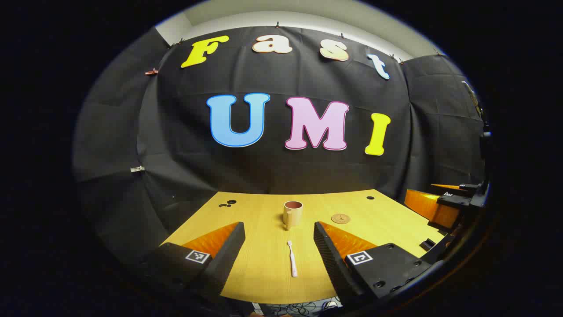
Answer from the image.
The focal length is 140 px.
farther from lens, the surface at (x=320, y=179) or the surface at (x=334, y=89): surface at (x=320, y=179)
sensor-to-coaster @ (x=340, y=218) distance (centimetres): 56.4
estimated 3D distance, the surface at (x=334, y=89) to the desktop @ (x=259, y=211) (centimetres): 81.7
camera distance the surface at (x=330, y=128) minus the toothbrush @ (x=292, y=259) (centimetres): 37.5
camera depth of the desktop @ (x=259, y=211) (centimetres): 63.6
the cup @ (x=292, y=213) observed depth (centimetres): 50.8
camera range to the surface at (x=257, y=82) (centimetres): 60.4
